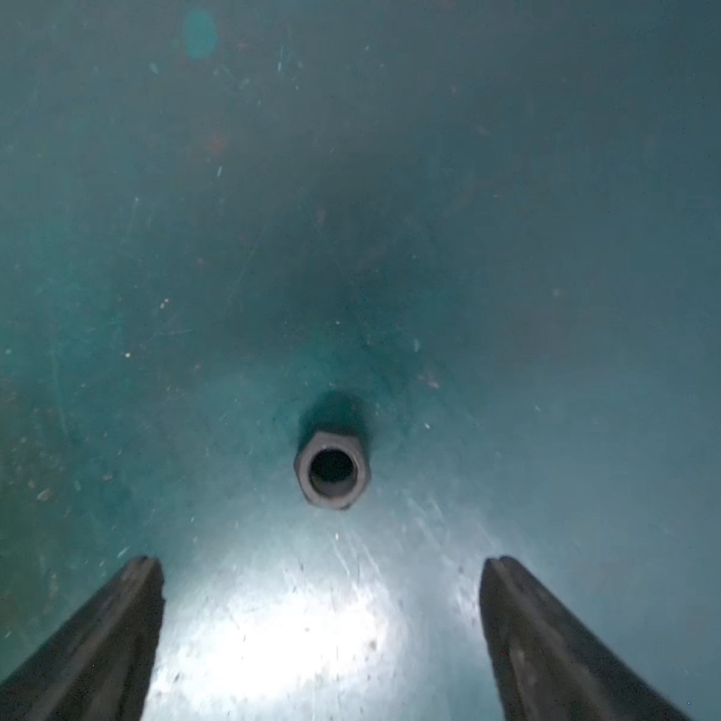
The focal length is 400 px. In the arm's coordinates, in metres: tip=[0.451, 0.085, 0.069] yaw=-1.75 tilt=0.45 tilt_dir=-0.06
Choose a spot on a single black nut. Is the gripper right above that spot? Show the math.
Single black nut: pixel (332, 469)
Where the gripper would land: (316, 513)
Error right in the image ≈ 0.005 m
Error up in the image ≈ 0.012 m
Image right, in the arm's axes = (cos(yaw), sin(yaw)) = (cos(-1.75), sin(-1.75)) = (-0.178, -0.984)
Image up, in the arm's axes = (-sin(yaw), cos(yaw)) = (0.984, -0.178)
Move = error right · image right + error up · image up = 0.005 · (-0.178, -0.984) + 0.012 · (0.984, -0.178) = (0.011, -0.007) m
New position = tip + move = (0.451, 0.085) + (0.011, -0.007) = (0.462, 0.078) m
Length of the move = √(0.011² + (-0.007)²) = 0.013 m
Lined up (within 0.02 m)? 0.013 < 0.02, so yes
